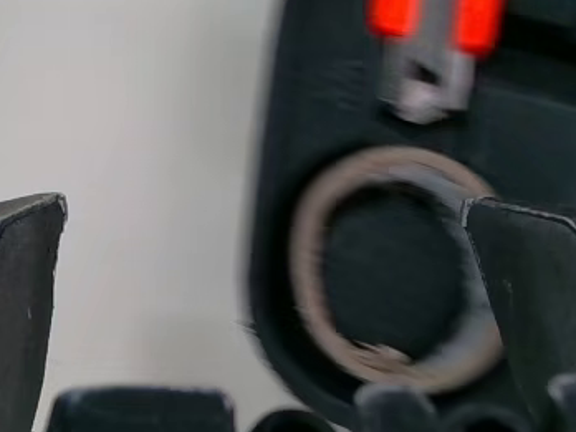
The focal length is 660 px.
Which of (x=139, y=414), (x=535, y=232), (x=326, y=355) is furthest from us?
(x=326, y=355)

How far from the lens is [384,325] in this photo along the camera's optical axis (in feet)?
0.473

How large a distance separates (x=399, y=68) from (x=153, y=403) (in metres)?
0.124

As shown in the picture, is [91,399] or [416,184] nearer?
[91,399]

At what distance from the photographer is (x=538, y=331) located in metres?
0.087

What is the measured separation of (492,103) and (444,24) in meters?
0.022

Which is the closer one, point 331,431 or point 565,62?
point 331,431

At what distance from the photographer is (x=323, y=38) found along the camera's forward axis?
0.525 ft

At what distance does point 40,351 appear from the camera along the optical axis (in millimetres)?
84

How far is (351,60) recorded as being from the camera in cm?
15.9

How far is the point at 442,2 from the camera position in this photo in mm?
162

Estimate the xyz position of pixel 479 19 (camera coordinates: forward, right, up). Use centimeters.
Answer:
(16.2, 4.6, 4.8)

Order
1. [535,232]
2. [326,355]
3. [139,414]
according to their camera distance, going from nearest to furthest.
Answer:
[139,414]
[535,232]
[326,355]

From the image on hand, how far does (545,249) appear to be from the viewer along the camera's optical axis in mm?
85

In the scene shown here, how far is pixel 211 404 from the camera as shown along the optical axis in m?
0.054

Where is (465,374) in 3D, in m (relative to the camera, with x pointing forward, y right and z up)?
(0.138, 0.036, -0.032)

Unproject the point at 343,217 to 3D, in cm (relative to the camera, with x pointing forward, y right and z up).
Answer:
(14.9, 1.2, 0.0)

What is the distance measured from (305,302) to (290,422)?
85 mm

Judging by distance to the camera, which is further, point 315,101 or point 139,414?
point 315,101

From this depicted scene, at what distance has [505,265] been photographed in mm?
96

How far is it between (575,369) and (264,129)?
9.1 centimetres

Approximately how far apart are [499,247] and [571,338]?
0.021m

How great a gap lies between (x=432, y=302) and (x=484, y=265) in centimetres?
4.5
